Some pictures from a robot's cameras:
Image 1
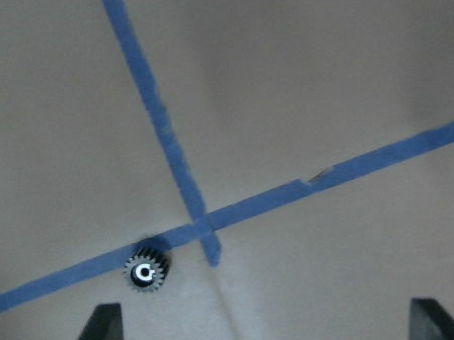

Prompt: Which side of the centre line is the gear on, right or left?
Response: left

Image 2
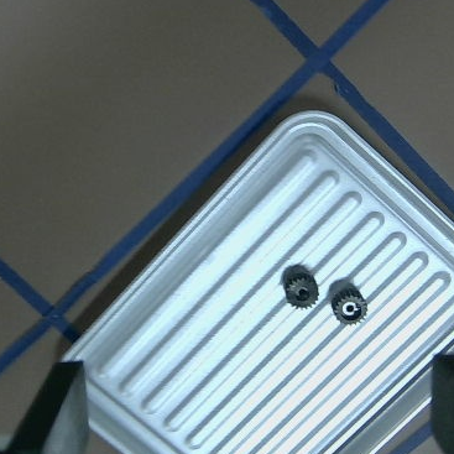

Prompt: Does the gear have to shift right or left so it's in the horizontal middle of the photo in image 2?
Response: left

